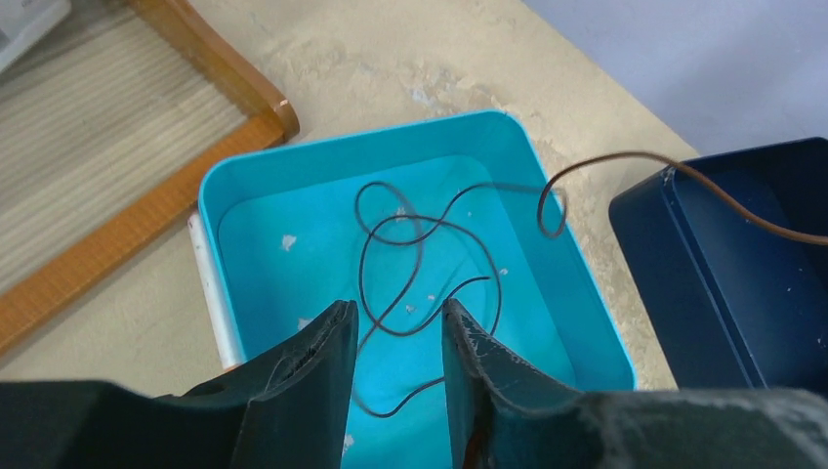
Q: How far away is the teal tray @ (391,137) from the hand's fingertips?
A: 12.1cm
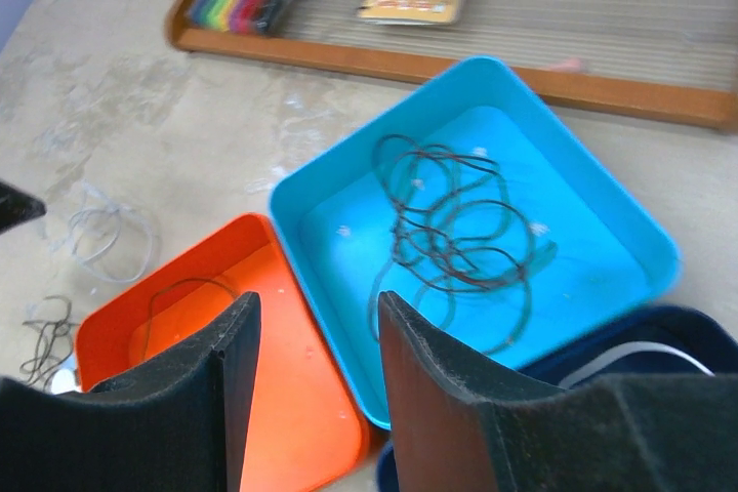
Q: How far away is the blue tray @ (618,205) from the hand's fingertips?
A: 19.9cm
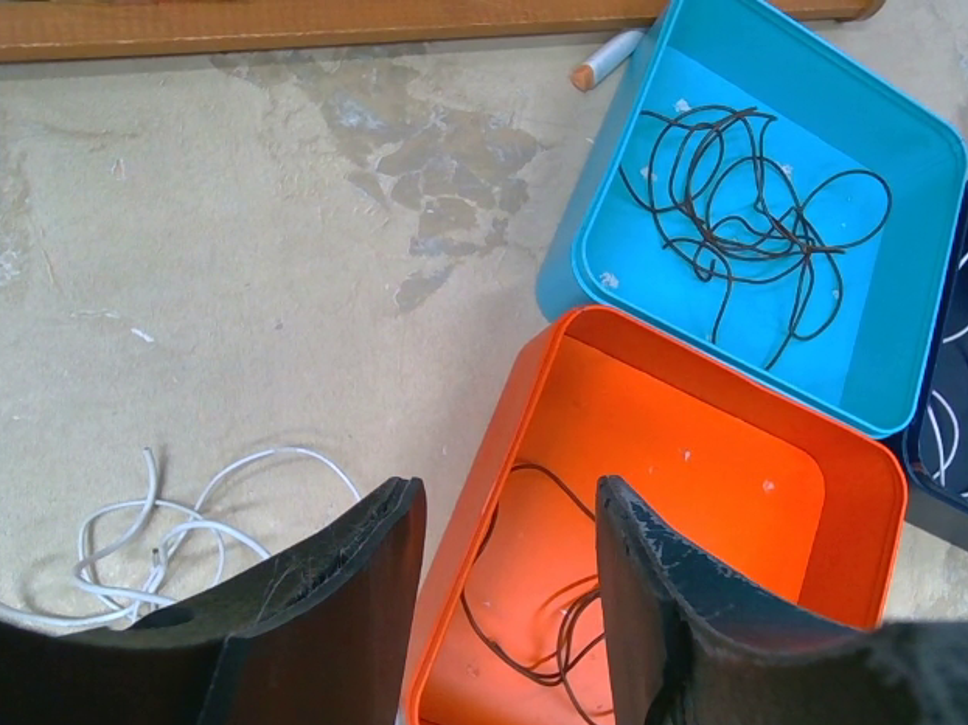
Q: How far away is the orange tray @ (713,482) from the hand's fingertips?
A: 21.7cm
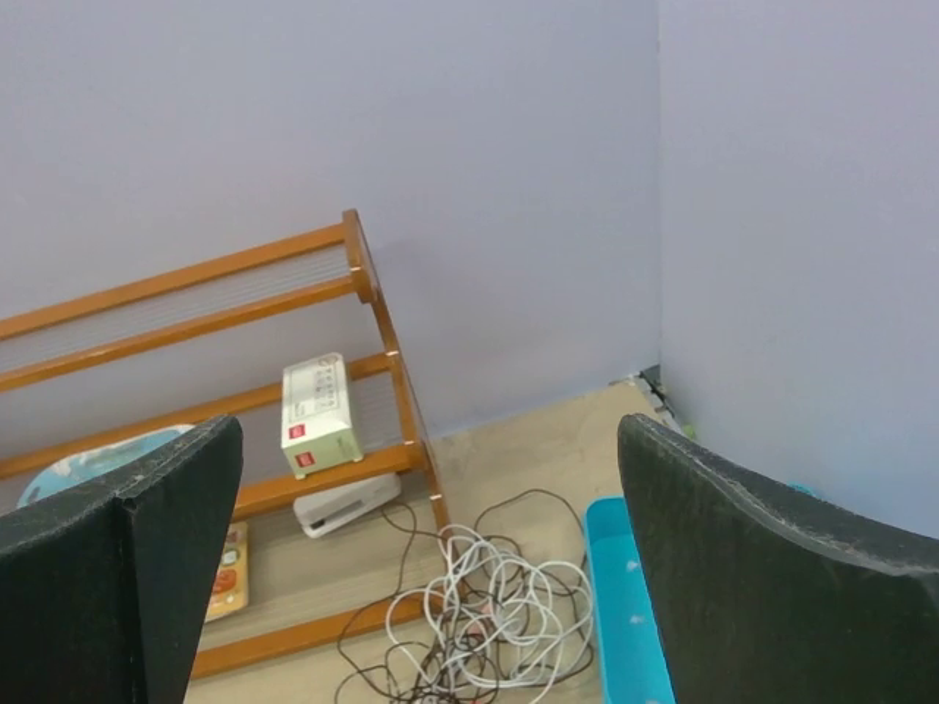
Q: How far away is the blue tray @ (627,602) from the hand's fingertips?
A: 44.5cm
